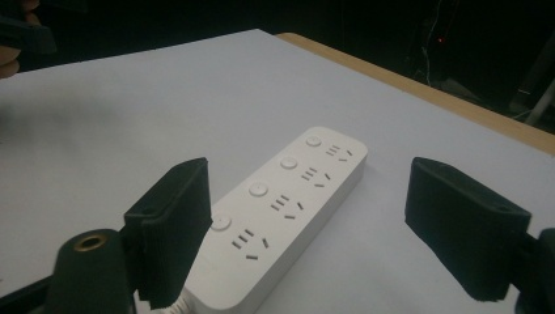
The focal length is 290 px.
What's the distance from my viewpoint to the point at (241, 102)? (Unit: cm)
Approximately 41cm
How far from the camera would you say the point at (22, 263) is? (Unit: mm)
Approximately 206mm
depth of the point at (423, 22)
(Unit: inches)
Approximately 71in
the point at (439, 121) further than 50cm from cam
No
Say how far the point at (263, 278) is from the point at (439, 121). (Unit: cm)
Approximately 33cm
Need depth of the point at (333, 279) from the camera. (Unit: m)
Approximately 0.21m
